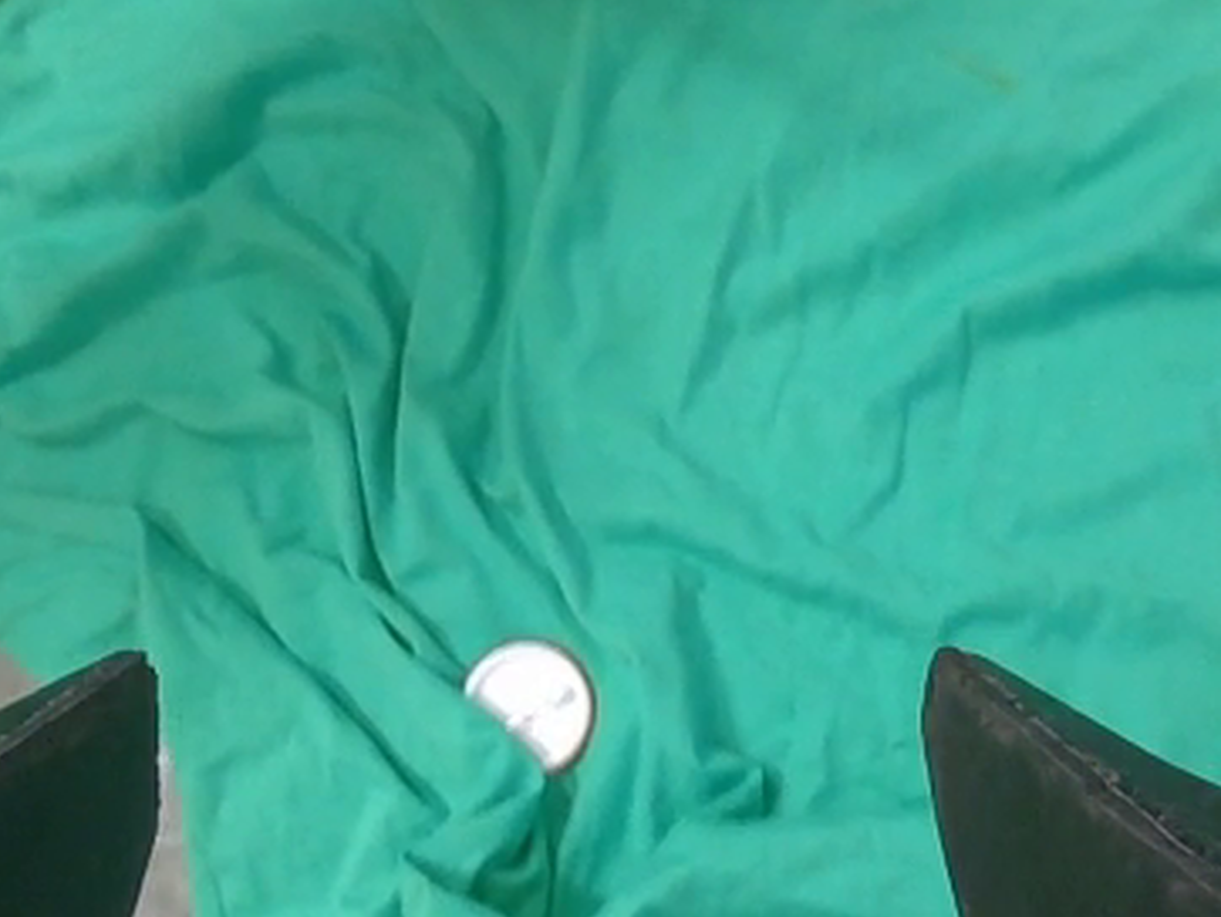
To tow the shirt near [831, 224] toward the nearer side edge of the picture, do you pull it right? Yes.
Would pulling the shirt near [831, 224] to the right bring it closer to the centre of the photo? No.
